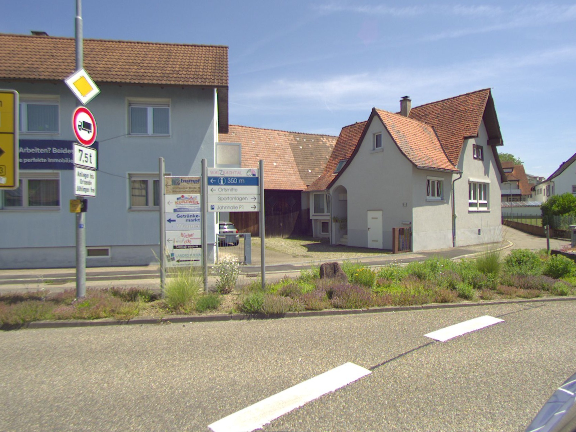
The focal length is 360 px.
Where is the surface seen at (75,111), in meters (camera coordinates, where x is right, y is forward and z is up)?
(-3.29, 5.46, 1.56)

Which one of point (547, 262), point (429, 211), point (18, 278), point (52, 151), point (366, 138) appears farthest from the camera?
point (366, 138)

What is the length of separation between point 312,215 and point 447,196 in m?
10.3

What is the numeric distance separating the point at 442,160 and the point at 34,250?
18.2 m

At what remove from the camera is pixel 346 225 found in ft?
74.4

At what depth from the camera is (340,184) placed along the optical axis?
72.6 ft

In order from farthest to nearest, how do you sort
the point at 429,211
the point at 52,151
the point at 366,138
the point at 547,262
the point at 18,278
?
1. the point at 366,138
2. the point at 429,211
3. the point at 52,151
4. the point at 18,278
5. the point at 547,262

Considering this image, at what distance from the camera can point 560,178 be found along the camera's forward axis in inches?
2521

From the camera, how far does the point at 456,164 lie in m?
20.0

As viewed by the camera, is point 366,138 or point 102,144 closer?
point 102,144

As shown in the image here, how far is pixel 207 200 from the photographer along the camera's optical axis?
617 centimetres

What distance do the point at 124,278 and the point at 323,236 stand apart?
17.5m

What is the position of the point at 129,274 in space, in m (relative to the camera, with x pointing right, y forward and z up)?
(-5.02, 11.29, -1.78)

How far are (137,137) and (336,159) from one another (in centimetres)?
1834

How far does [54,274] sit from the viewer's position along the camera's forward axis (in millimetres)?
11231

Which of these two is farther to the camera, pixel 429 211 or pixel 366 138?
pixel 366 138

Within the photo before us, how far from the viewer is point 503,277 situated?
274 inches

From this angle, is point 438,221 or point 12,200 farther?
point 438,221

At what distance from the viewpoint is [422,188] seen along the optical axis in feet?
59.1

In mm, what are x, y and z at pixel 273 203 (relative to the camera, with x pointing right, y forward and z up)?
(-1096, 27510, 936)

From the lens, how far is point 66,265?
12.5m

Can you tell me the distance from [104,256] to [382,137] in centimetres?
1433

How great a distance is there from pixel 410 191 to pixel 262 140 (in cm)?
1569
